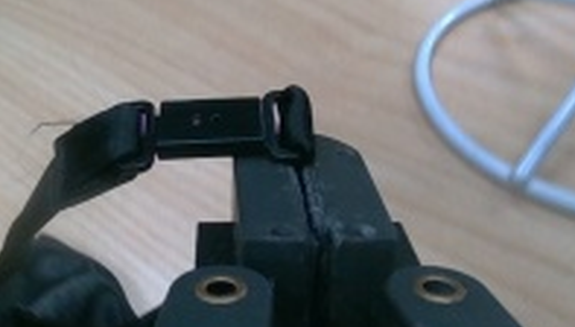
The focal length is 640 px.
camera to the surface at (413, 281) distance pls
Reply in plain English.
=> Its depth is about 7.5 centimetres.
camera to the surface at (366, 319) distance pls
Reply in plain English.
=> Its depth is about 8.1 centimetres.
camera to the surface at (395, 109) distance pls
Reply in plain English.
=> Its depth is about 22.7 centimetres.
